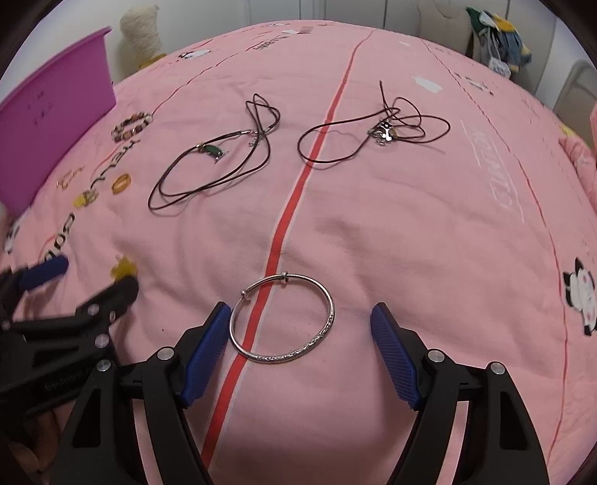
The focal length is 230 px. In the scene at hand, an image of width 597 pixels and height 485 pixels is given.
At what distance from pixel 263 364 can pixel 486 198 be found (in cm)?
20.3

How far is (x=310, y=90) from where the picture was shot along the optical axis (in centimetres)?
23.8

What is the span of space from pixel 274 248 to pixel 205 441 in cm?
10.7

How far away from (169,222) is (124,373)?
0.103 m

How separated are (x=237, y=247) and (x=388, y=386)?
105mm

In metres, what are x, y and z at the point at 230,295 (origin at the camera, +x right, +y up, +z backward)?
(-0.034, -0.026, -0.111)

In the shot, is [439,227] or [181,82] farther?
[181,82]

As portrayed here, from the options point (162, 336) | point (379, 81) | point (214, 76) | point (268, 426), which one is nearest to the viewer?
point (268, 426)

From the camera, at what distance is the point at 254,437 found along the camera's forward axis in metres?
0.074

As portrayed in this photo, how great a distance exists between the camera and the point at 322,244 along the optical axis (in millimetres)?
125

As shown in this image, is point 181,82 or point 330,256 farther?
point 181,82

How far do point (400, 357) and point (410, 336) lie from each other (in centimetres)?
1.1

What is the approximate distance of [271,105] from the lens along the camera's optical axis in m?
0.215

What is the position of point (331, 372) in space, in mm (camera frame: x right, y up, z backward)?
(14, -57, -91)

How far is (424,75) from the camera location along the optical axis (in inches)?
12.68

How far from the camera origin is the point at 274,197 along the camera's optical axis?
144 millimetres

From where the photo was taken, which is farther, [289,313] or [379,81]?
[379,81]

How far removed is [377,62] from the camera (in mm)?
336

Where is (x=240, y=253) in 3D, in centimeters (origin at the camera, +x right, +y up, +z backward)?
(-3.2, -0.6, -12.4)

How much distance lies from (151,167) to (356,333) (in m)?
0.206

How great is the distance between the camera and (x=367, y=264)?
0.118 m

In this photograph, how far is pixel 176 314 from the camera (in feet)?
0.346

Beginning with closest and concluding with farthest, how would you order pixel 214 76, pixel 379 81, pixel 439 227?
pixel 439 227
pixel 379 81
pixel 214 76
